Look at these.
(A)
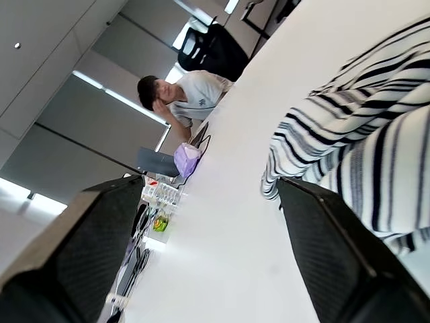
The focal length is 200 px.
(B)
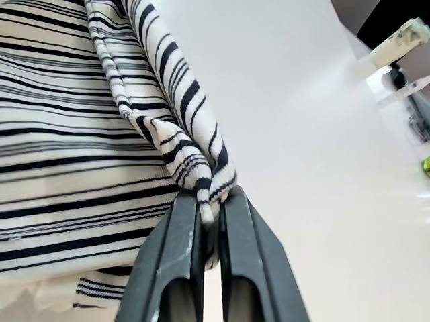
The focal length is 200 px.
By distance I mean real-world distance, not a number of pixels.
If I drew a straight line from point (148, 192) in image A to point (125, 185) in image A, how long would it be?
about 27.3 inches
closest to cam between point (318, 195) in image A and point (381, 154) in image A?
point (318, 195) in image A
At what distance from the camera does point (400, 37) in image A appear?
about 7.1 inches
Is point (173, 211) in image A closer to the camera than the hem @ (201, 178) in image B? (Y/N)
N
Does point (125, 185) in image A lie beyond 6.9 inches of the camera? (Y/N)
N
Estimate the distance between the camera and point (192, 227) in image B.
about 2.6 inches
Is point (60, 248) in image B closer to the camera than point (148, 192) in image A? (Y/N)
Y
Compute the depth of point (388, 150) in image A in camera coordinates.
about 4.3 inches
